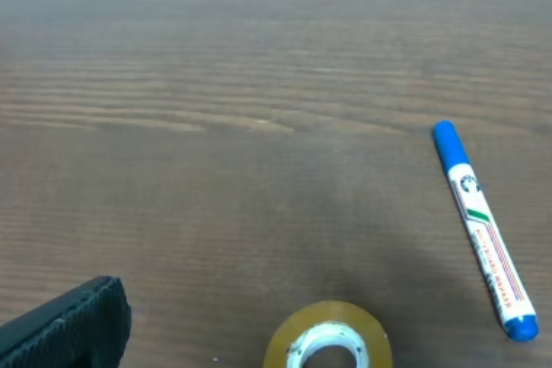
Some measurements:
If a vertical crop line were drawn between the marker at pixel (504,282) and the tape roll at pixel (326,325), which side, left or right, should you keep to retain the tape roll at pixel (326,325)? Answer in JSON.
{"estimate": "left"}
To keep a napkin apart from the marker at pixel (504,282), which side of the photo, left or right, should it be placed on? Answer in JSON.
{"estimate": "left"}
